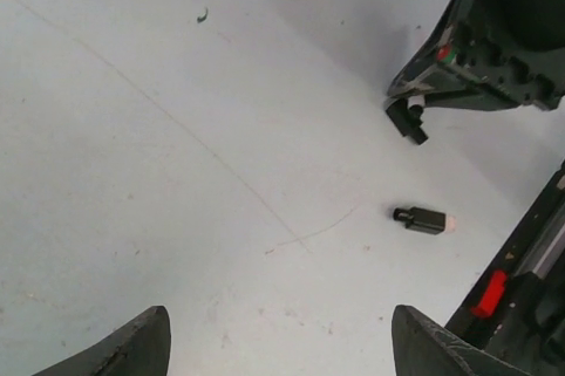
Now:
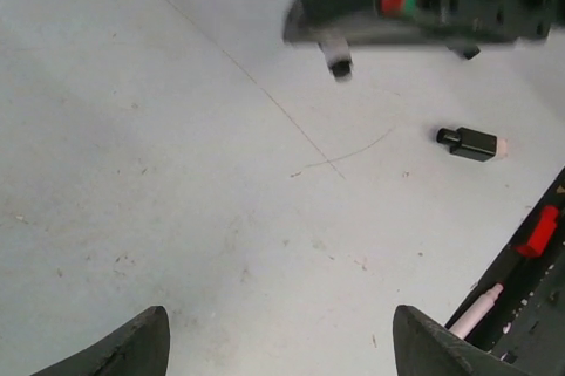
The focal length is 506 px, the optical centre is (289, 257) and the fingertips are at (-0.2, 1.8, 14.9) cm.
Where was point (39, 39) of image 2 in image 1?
[50, 143]
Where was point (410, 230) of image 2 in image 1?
[371, 297]
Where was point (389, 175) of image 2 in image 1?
[352, 249]
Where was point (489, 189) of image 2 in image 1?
[440, 259]
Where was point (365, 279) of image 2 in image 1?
[331, 341]
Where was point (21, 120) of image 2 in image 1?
[34, 211]
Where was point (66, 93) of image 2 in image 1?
[72, 187]
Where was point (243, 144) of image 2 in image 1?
[223, 227]
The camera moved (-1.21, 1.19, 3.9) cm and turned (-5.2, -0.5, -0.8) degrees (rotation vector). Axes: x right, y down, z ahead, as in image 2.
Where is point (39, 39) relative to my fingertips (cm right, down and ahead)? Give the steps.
In image 1: (50, 143)
Lens distortion: small
With the camera's turn undone = (50, 143) rotated by (5.2, 0.5, 0.8) degrees = (51, 91)
Parallax in y = 91 - 39 = 52 px
Pixels from centre = 91 - 257 = -166 px
Depth = (focal length * move down - pixels from centre * move ahead) / parallax = (506 * 1.19 - (-166) * 3.9) / 52 = (602.14 - (-647.4)) / 52 = 1249.54 / 52 = 24.0 cm
Right of the camera: about -12.0 cm
Down from the camera: about -10.5 cm
Offset = (right, down, depth) - fingertips = (-12.0, -10.5, 24.0) - (-0.2, 1.8, 14.9) = (-11.8, -12.3, 9.1) cm
Between the fingers? no
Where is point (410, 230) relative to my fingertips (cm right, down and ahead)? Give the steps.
In image 1: (371, 297)
Lens distortion: small
With the camera's turn undone = (371, 297) rotated by (5.2, 0.5, 0.8) degrees = (375, 252)
Parallax in x = 375 - 410 = -35 px
Pixels from centre = 375 - 289 = 86 px
Depth = (focal length * move right - pixels from centre * move ahead) / parallax = (506 * (-1.21) - 86 * 3.9) / (-35) = (-612.26 - 335.4) / (-35) = -947.66 / (-35) = 27.1 cm
Right of the camera = (x - centre x) * depth / focal length = (410 - 289) * 27.1 / 506 = 6.5 cm
Down from the camera = (y - centre y) * depth / focal length = (230 - 257) * 27.1 / 506 = -1.4 cm
Offset = (right, down, depth) - fingertips = (6.5, -1.4, 27.1) - (-0.2, 1.8, 14.9) = (6.7, -3.2, 12.2) cm
Between the fingers? no
